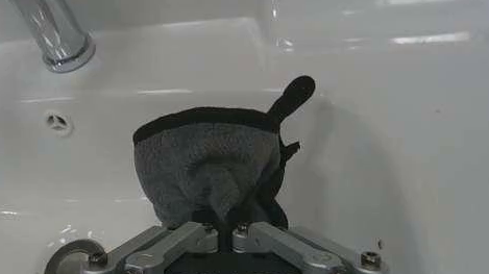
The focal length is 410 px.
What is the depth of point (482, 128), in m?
0.240
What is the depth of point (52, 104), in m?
0.358
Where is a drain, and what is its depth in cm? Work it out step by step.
Position in the image: (56, 121)
Endpoints: (44, 113), (71, 131)
Apparent size = sqrt((71 - 44)**2 + (131 - 113)**2) = 32 px
Physical size ~ 2.8 cm
Depth = focal length * physical size / apparent size = 410 * 2.8 / 32 = 35.9 cm
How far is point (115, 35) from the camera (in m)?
0.397
